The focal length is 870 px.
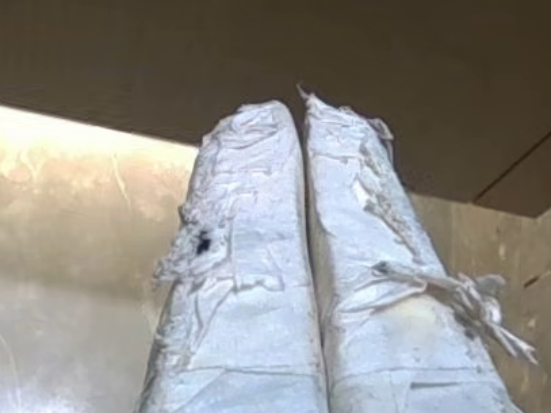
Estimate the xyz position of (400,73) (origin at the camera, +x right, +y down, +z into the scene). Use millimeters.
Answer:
(77, -84, 547)

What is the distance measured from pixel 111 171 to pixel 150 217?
5.4 cm

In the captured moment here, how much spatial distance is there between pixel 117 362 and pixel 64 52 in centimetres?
27.2

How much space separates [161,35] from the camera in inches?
21.04

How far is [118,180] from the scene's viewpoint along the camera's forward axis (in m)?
0.76

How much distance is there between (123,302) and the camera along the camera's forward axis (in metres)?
0.72

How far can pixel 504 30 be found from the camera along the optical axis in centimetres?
49.9

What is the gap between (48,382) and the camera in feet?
2.25

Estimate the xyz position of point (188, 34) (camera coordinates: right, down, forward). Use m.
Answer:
(-0.054, -0.107, 0.532)

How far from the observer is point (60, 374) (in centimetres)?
69.1

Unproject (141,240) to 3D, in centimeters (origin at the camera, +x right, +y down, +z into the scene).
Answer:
(-11.7, 2.8, 74.7)

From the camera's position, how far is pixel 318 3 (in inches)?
19.41

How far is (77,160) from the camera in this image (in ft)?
2.47

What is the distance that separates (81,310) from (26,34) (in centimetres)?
26.0

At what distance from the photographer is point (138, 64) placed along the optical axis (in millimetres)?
567
